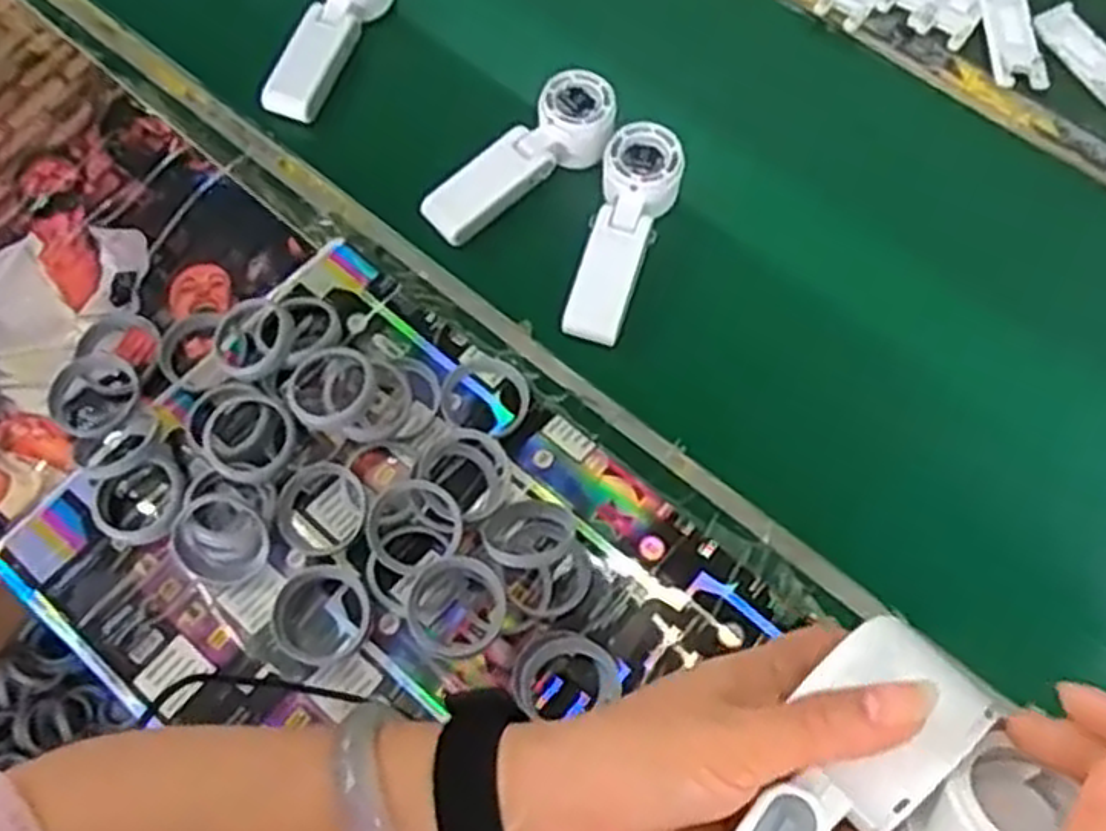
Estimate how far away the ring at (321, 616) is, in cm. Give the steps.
Opposite edges: (321, 564), (321, 667)
Real size ≈ 6.5 cm
Apparent size = 667 − 564 = 103 px
Focal length ≈ 980 px
Depth = focal length × real size ÷ apparent size = 980 × 6.5 ÷ 103 = 61.8 cm
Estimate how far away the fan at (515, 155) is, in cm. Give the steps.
Opposite edges: (446, 241), (611, 84)
Real size ≈ 17.5 cm
Apparent size = √((611 − 446)² + (241 − 84)²) = 228 px
Depth = focal length × real size ÷ apparent size = 980 × 17.5 ÷ 228 = 75.2 cm
